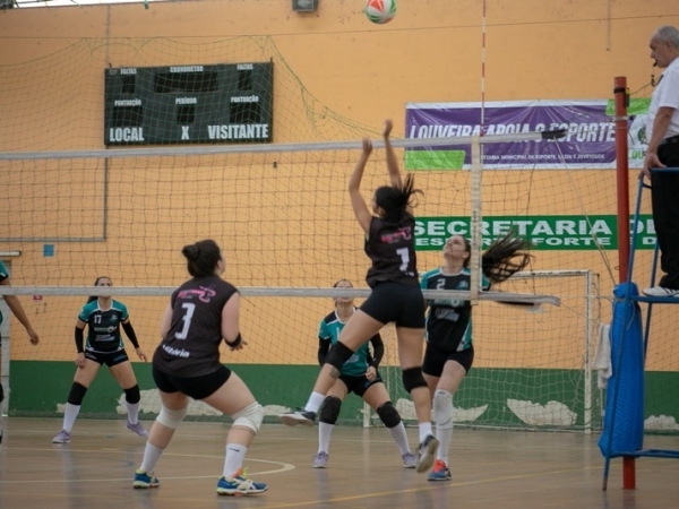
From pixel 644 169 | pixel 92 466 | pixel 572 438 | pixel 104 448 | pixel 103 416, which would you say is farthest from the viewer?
pixel 103 416

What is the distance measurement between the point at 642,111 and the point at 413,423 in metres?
6.28

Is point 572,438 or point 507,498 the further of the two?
point 572,438

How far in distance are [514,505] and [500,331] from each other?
425 inches

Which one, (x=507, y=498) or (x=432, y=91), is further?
(x=432, y=91)

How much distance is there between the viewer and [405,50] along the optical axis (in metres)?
19.5

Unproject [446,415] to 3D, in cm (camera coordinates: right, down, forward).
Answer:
(95, 143, 1027)

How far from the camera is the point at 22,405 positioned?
21406mm

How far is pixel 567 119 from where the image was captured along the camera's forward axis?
1883 cm

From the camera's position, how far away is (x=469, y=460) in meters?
12.9

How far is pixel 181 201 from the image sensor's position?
2022cm

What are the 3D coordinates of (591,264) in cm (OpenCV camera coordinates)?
(408, 16, 1884)

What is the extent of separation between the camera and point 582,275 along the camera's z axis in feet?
60.1

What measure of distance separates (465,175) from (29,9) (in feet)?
28.1

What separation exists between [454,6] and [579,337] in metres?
5.84

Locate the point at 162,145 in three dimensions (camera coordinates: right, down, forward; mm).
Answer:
(-3102, -1913, 20359)

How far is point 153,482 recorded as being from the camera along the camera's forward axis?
30.3ft

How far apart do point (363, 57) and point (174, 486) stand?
1163 centimetres

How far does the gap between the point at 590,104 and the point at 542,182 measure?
57.6 inches

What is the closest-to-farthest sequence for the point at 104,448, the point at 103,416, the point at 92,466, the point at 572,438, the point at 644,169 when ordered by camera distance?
the point at 644,169
the point at 92,466
the point at 104,448
the point at 572,438
the point at 103,416

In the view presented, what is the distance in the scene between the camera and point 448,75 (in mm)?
19281

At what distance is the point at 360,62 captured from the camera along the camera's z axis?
777 inches

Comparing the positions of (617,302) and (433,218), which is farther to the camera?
(433,218)
